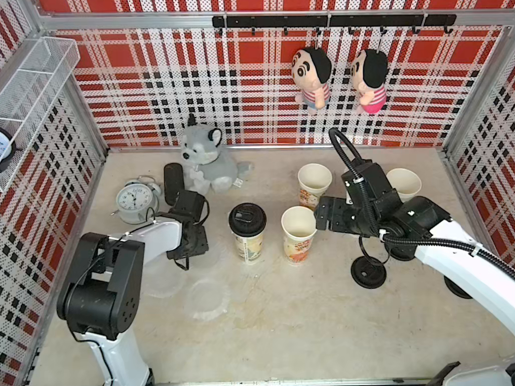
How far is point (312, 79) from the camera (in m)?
0.935
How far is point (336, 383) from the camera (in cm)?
80.5
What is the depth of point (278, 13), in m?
0.921
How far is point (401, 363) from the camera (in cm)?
82.1
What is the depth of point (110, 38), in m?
0.967
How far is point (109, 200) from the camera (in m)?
1.095
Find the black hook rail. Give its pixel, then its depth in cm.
(415, 21), 90.4 cm
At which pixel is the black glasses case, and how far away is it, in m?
(173, 172), 1.150 m
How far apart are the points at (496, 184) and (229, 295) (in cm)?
81.0
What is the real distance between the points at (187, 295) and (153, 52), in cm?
65.5
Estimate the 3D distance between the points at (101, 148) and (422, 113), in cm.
106.8
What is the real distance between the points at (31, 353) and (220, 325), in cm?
45.5
